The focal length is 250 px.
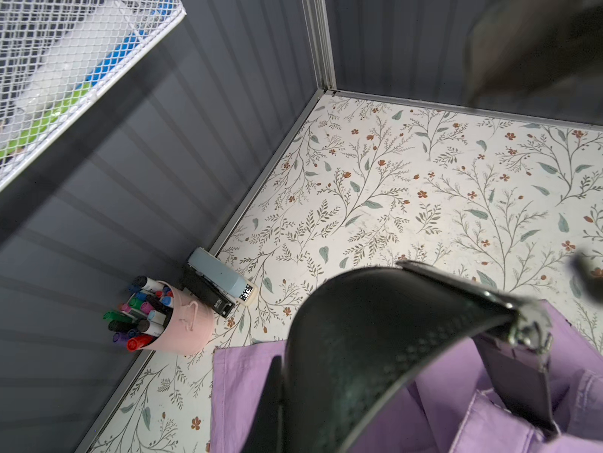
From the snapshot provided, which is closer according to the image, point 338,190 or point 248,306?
point 248,306

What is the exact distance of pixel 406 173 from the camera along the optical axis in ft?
1.684

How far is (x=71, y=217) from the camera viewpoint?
32.6cm

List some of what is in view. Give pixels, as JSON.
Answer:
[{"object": "metal buckle", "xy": [530, 333]}, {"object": "trousers", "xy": [459, 416]}]

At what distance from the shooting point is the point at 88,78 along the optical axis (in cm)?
21.3

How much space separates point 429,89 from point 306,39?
0.318 meters

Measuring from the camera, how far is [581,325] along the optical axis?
13.50 inches

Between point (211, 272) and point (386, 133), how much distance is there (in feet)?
1.506

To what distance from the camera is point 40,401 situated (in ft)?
1.185

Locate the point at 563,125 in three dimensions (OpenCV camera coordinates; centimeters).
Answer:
(47.9, -17.3, 48.0)

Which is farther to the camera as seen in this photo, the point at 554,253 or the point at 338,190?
the point at 338,190

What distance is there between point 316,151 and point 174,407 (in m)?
0.537

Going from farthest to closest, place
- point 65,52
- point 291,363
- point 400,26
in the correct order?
1. point 400,26
2. point 65,52
3. point 291,363

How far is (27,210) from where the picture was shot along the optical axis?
0.288 metres

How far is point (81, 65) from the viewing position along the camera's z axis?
21.1cm

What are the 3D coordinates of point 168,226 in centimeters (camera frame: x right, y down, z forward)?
(-24.4, 0.0, 45.7)

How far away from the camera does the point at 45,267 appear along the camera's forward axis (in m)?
0.319

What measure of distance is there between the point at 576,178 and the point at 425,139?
0.239 m
